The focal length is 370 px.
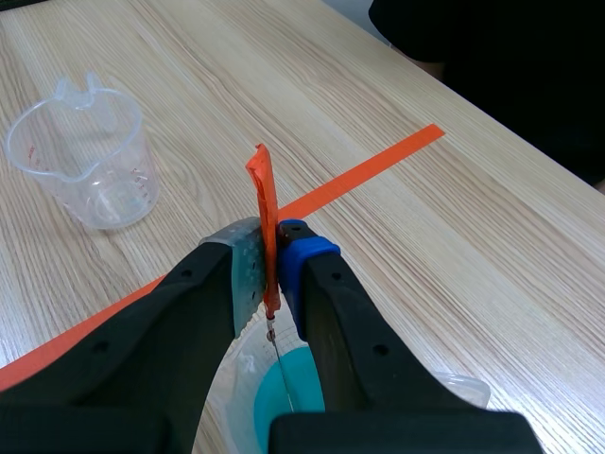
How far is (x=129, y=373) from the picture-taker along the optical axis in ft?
0.203

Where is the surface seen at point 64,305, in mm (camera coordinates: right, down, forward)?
(-190, 63, 286)

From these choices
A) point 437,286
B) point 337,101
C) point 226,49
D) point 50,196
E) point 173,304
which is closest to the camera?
point 173,304

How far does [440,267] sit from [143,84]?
0.386 m

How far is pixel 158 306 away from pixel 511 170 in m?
0.388

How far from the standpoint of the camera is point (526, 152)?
0.387m

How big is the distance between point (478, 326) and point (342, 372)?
0.254 meters

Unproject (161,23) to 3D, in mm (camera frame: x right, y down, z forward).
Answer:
(-203, -279, 506)

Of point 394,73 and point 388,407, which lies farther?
point 394,73

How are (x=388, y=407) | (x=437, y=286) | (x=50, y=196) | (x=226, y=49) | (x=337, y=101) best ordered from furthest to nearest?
(x=226, y=49) → (x=337, y=101) → (x=50, y=196) → (x=437, y=286) → (x=388, y=407)

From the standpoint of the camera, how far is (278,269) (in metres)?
0.125

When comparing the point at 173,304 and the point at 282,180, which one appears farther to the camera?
the point at 282,180

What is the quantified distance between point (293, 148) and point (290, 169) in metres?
0.028

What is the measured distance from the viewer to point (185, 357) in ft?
0.268

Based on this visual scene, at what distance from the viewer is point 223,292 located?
98mm

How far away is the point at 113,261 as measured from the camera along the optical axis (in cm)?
30.7

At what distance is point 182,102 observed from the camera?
41.8 centimetres

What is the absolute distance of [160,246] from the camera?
317 mm

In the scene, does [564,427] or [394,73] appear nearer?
[564,427]

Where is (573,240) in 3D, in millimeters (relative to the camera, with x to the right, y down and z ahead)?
(239, 14, 329)

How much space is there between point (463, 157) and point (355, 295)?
346 millimetres

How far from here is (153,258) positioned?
0.310m
